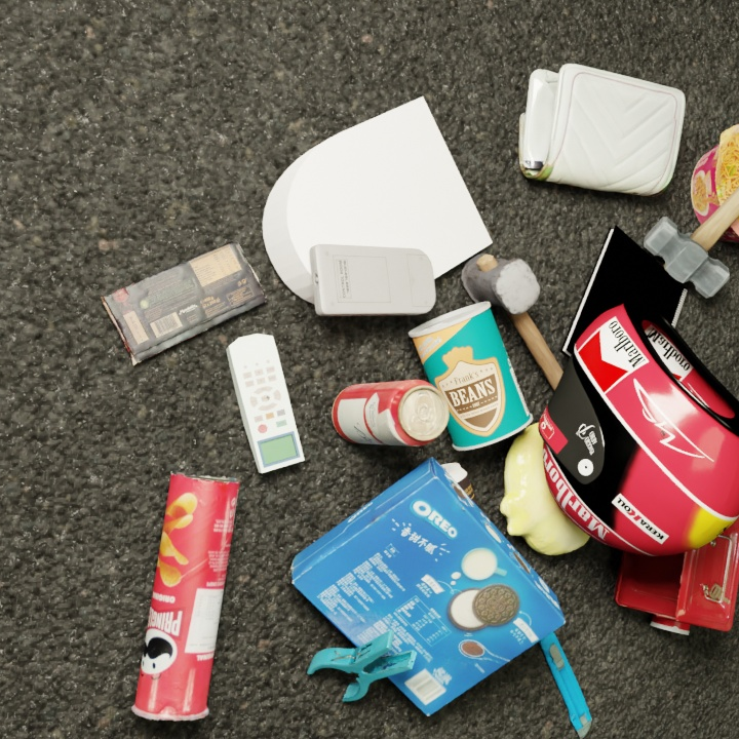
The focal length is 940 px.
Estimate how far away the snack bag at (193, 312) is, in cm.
96.8
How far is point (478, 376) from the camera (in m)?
1.037
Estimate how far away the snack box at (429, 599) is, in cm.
102.5
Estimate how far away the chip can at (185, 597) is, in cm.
93.4
